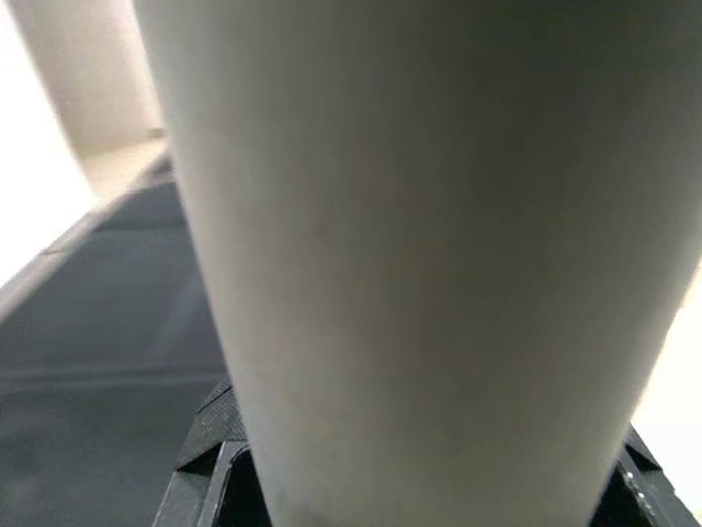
(1) From this vantage point, how far off is the spot at pixel x=440, y=73?
Solution: 0.043 m.
(2) From this vantage point, how far off is the spot at pixel x=442, y=91?
Solution: 0.043 m.
(3) From this vantage point, how far off is the spot at pixel x=597, y=118?
Solution: 0.044 m.
(4) From this vantage point, how far off is the spot at pixel x=318, y=29?
Solution: 0.043 m.
(5) From this vantage point, how far off is the spot at pixel x=222, y=499?
Solution: 0.062 m.
(6) From this vantage point, how far off is the spot at pixel x=270, y=291?
Solution: 0.051 m.
(7) I'd like the distance from the camera to the spot at pixel x=217, y=432.
Solution: 0.068 m.
